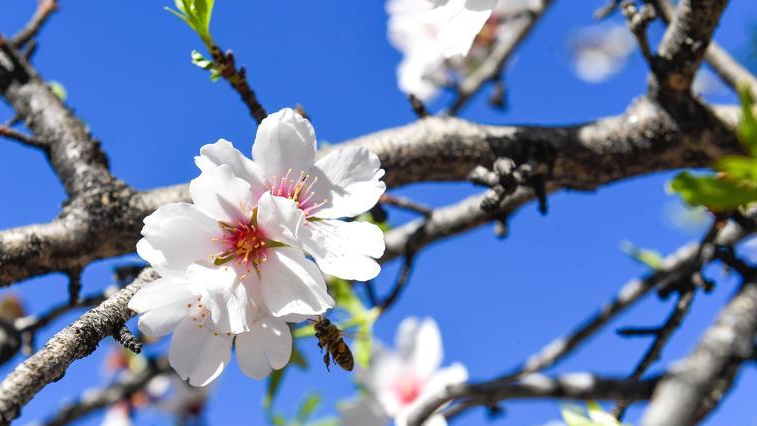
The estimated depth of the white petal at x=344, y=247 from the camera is 23.5 cm.
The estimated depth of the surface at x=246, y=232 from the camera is 23.9 cm.
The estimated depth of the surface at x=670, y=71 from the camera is 32.1 cm.
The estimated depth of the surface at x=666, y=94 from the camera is 32.9 cm.
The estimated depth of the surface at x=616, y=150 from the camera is 33.4 cm.
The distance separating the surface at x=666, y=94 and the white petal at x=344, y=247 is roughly 13.5 cm.
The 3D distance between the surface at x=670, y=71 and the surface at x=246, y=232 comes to 14.2 cm.
